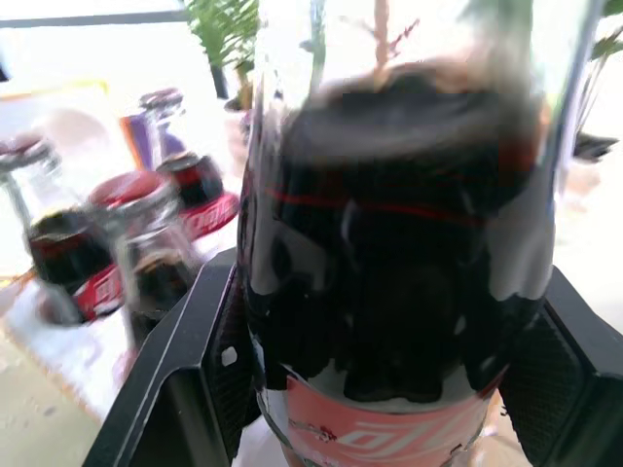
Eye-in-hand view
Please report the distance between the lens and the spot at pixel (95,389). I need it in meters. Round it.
approximately 0.18 m

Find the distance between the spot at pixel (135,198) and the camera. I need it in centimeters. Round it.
approximately 14 cm

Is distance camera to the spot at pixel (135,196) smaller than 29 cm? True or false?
true

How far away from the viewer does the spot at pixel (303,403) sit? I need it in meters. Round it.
approximately 0.06 m

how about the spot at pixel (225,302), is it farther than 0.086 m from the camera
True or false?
false

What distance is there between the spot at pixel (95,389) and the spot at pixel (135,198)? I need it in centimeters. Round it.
approximately 10 cm

